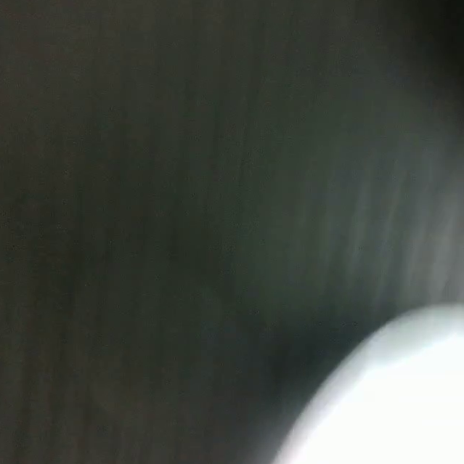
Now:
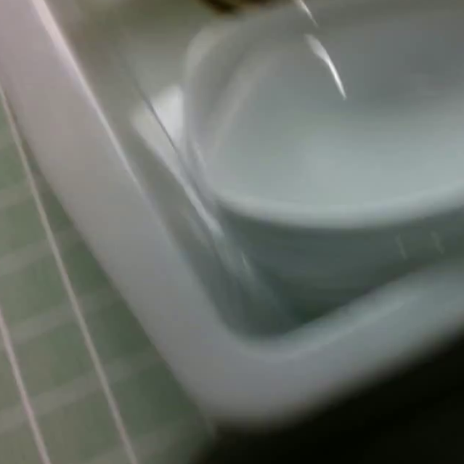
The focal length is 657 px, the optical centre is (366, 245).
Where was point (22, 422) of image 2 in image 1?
out of view
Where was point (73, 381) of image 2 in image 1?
out of view
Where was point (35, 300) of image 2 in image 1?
out of view
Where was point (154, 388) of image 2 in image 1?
out of view
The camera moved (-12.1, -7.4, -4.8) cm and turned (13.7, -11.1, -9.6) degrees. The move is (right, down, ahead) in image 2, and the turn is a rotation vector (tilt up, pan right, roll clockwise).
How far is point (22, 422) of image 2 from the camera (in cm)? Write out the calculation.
In image 1: out of view, so can't triangulate
Estimated depth ≈ 32.7 cm
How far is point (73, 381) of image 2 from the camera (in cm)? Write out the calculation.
In image 1: out of view, so can't triangulate
Estimated depth ≈ 33.5 cm
